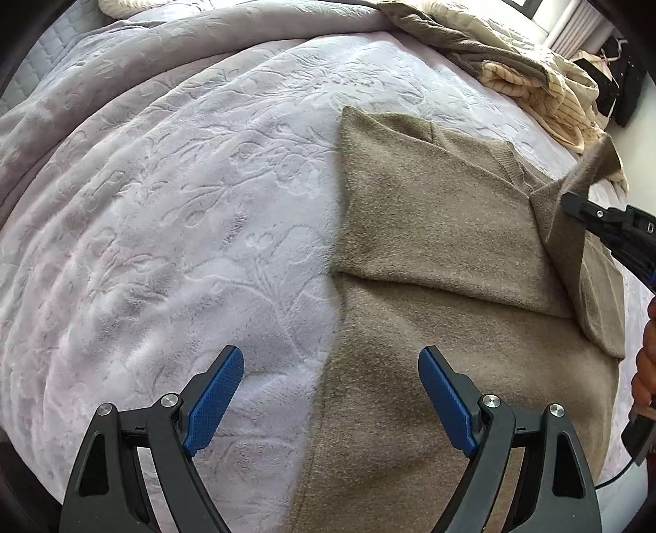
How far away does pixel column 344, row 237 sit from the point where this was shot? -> The depth of pixel column 344, row 237 is 15.5 cm.
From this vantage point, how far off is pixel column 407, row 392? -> Pixel column 407, row 392 lies at roughly 12.6 cm from the camera.
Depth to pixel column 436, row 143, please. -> The camera sees pixel column 436, row 143 at a depth of 20.2 cm.
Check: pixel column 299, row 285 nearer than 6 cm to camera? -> No.
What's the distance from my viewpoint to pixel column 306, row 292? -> As far as I can tell, pixel column 306, row 292 is 15.2 cm from the camera.
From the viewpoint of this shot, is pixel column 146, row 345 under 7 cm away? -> No.
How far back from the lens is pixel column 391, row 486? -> From the viewpoint of this photo, pixel column 391, row 486 is 11.2 cm away.
